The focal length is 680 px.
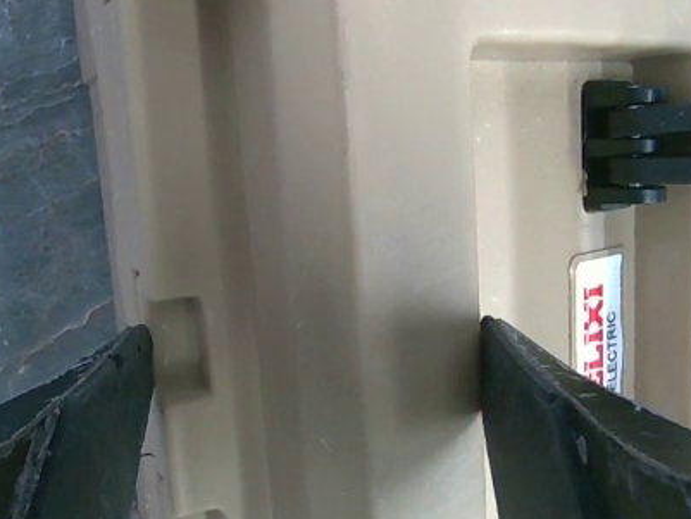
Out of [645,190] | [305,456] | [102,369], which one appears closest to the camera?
[102,369]

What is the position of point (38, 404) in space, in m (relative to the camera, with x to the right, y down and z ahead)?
(-0.044, 0.021, 0.096)

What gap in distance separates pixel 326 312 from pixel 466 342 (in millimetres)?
32

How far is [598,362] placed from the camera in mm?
196

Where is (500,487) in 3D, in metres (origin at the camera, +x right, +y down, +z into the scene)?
(0.029, 0.043, 0.129)

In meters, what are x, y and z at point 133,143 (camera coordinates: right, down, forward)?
(-0.042, -0.023, 0.130)

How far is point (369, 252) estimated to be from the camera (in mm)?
126

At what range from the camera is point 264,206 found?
132 millimetres

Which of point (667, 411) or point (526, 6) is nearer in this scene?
point (526, 6)

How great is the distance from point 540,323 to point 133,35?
0.404 feet

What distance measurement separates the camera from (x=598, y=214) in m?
0.190

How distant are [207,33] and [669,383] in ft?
0.519

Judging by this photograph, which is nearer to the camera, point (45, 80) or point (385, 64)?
point (385, 64)

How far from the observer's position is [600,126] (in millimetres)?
182

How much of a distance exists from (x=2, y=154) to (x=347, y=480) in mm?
229

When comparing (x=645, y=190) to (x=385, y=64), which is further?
(x=645, y=190)

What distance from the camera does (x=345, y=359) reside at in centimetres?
12.9

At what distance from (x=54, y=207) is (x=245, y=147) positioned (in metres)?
0.197

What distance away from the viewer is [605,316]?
0.641ft

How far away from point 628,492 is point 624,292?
13.3cm

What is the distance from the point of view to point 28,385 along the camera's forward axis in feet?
0.983

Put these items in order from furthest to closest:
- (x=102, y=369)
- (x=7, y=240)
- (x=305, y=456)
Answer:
(x=7, y=240) → (x=305, y=456) → (x=102, y=369)

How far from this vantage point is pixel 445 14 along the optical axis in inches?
5.16
